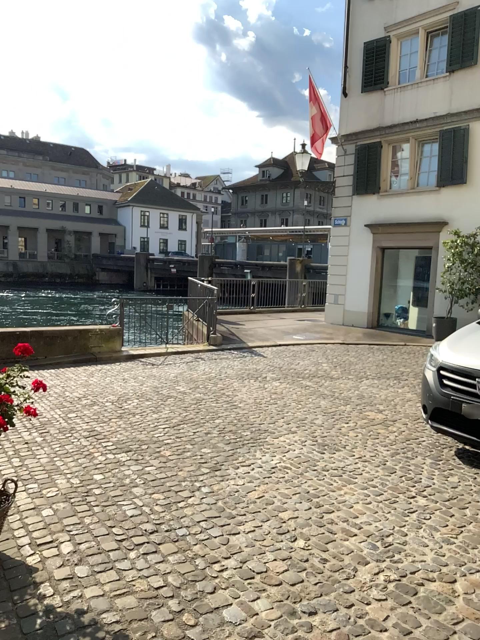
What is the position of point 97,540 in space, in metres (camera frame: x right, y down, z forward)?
(-0.78, 1.21, 2.92)

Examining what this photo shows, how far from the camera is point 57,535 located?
2.97 m

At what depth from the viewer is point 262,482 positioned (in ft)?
12.3

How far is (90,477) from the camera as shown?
12.7 ft

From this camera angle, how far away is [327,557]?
276cm

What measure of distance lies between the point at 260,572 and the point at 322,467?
1.52 metres

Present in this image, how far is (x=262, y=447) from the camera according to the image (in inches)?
176

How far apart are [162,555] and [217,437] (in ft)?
6.58

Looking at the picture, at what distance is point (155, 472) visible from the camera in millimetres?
3965

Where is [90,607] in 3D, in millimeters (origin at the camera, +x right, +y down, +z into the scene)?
(-663, 1270, 2344)

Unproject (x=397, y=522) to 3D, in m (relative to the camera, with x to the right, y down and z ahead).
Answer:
(0.93, 1.21, 3.17)

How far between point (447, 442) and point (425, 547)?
6.35 ft

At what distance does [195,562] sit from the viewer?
270 cm

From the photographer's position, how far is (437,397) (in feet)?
15.0

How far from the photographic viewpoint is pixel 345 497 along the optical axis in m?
3.51
